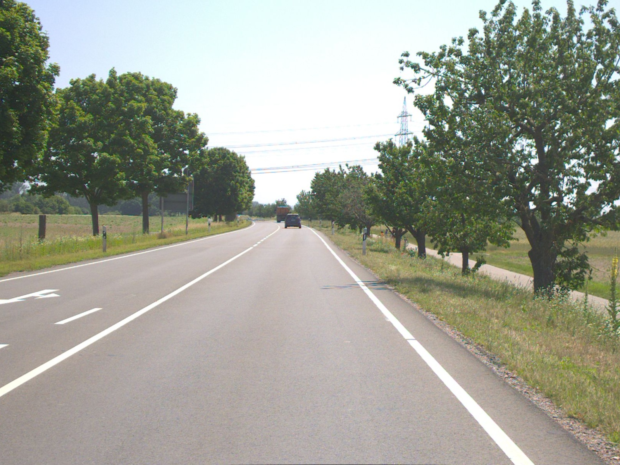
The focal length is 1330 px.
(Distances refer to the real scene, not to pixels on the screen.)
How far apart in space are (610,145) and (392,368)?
1575 centimetres

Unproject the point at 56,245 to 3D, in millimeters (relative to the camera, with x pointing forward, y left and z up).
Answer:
(45081, 8566, -439)

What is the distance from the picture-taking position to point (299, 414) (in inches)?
396

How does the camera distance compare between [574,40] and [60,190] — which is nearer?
[574,40]

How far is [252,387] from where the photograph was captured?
457 inches

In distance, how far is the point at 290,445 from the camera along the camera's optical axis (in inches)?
344

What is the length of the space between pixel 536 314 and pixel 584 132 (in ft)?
22.5

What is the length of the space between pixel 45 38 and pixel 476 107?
13219 mm

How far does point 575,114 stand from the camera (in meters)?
27.4

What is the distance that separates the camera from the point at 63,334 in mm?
16534

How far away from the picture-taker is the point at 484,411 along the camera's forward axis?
405 inches

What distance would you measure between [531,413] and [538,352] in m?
4.37

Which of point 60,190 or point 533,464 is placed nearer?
point 533,464

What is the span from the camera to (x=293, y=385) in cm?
1179

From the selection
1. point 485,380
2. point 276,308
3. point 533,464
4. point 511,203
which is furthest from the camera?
point 511,203

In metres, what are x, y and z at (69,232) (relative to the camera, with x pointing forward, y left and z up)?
(49.31, 8.91, -0.01)

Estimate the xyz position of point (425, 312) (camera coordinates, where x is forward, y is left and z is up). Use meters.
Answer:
(20.50, -1.78, -1.23)

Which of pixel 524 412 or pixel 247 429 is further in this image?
pixel 524 412

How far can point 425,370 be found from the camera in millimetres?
12979

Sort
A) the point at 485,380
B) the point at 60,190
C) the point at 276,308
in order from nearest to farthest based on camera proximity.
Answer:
the point at 485,380 → the point at 276,308 → the point at 60,190

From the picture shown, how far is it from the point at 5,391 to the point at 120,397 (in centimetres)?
100

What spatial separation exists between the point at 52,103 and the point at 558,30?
1490cm

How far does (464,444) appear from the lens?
8.92 metres
